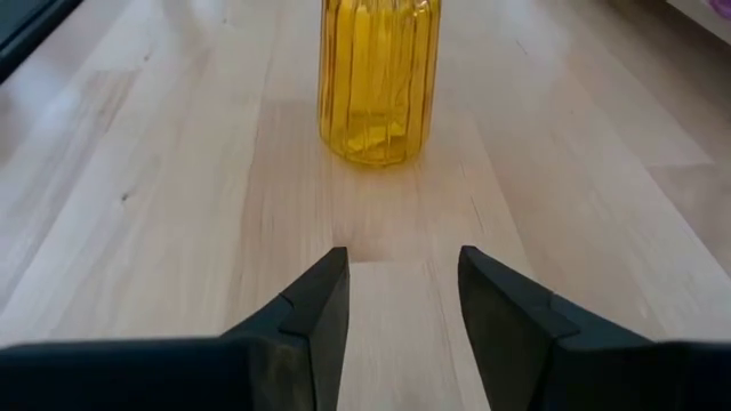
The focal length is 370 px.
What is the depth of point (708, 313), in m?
0.164
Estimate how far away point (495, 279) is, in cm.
8.3
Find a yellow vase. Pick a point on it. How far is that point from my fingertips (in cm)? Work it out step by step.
Where the fingertips would meet: at (403, 270), depth ≈ 10.9 cm
Yellow vase: at (379, 32), depth ≈ 17.1 cm
Ahead = object depth - fingertip depth = 17.1 - 10.9 = 6.2 cm
Right of the fingertips ≈ -0.5 cm
Down from the fingertips ≈ -9.9 cm
Distance = √(ahead² + right² + down²) = √(6.2² + (-0.5)² + (-9.9)²) = 11.7 cm
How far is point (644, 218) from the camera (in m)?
0.197
